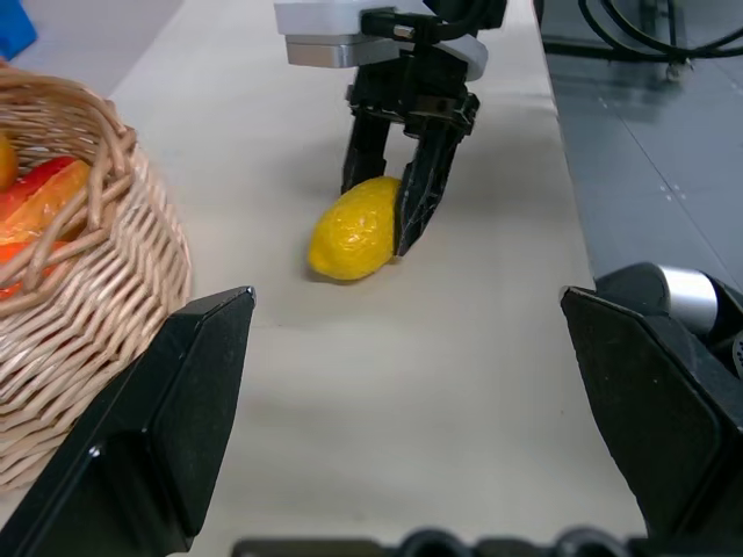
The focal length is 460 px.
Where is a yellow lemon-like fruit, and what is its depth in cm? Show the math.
Position in the image: (352, 244)
Edge pixels: (348, 279), (357, 186)
Size in pixels = √((357 − 348)² + (279 − 186)²) = 93 px
Physical size ≈ 5.1 cm
Depth = focal length × physical size / size in pixels = 460 × 5.1 / 93 = 25.2 cm
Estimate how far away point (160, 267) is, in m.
0.222
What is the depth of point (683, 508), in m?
0.064
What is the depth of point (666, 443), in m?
0.067
